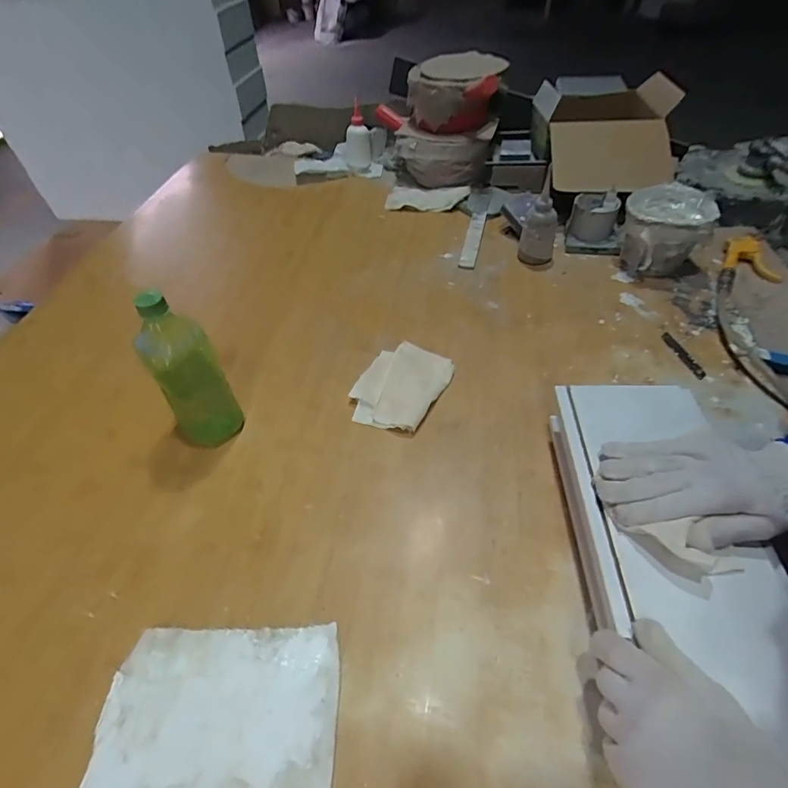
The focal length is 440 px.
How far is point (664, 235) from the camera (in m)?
0.710
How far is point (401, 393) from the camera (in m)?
0.641
